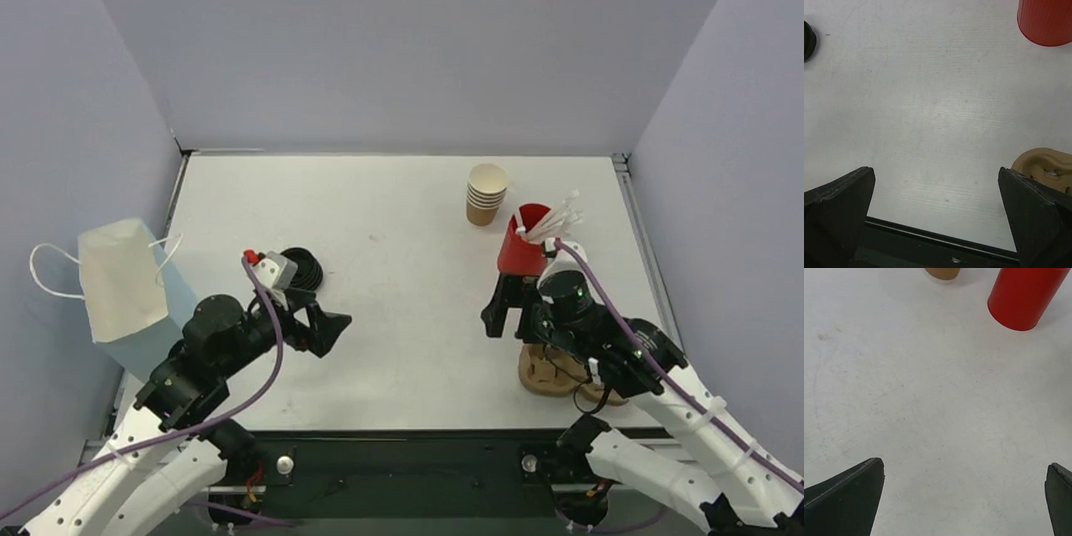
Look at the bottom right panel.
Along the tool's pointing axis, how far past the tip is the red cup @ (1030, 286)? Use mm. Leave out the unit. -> 394
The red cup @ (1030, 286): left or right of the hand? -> right
